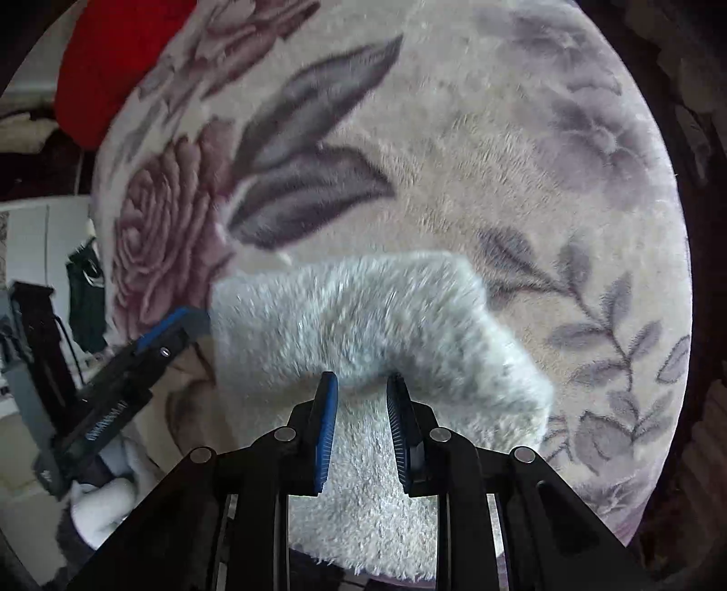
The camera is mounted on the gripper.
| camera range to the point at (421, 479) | 7.2 centimeters |
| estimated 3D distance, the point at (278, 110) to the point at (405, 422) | 31.9 centimeters |
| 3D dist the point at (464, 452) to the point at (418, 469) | 1.5 centimeters |
